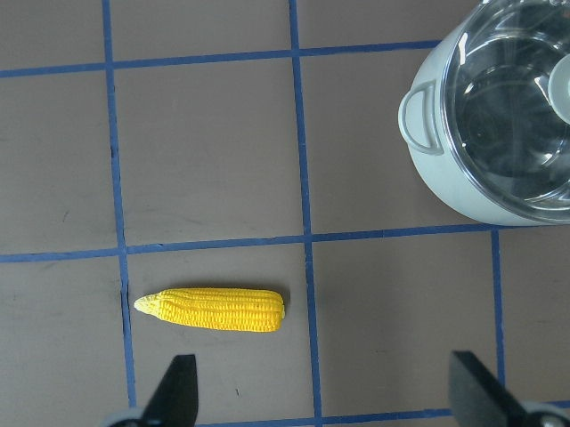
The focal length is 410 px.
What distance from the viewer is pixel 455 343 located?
528mm

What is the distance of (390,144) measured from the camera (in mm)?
526

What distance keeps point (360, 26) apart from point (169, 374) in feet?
1.66

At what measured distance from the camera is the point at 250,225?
0.53 m

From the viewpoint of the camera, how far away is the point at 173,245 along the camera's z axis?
0.53m

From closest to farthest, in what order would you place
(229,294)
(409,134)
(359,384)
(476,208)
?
(409,134) → (476,208) → (229,294) → (359,384)

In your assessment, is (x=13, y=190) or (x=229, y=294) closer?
(x=229, y=294)

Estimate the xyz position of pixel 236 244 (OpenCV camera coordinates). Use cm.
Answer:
(-6.8, 4.0, 53.1)

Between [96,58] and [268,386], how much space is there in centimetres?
47.9

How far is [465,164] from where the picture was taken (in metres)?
0.39

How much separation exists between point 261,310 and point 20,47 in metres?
0.46

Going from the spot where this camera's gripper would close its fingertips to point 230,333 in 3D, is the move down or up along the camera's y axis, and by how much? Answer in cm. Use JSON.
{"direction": "down", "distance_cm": 9.8}

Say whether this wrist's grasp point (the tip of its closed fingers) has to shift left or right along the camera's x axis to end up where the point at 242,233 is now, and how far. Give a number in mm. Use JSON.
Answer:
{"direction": "left", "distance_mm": 71}

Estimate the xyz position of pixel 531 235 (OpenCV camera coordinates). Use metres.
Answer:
(0.310, 0.029, 0.526)

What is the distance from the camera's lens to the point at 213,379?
53.4 centimetres

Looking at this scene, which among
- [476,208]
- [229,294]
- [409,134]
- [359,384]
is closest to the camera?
[409,134]

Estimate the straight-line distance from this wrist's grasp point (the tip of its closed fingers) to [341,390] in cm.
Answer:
41.2

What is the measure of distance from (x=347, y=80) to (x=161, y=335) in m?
0.41

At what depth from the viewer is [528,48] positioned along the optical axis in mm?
463

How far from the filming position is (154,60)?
52.9cm

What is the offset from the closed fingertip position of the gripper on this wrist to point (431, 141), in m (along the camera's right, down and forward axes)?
(0.133, -0.131, 0.259)

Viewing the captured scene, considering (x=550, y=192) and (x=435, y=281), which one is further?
(x=435, y=281)

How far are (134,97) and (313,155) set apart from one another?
24.2 centimetres

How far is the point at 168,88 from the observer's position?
528 mm

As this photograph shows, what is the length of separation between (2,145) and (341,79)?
44.6 cm

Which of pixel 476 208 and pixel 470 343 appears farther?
pixel 470 343

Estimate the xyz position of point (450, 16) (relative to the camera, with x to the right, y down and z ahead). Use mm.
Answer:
(205, -250, 522)
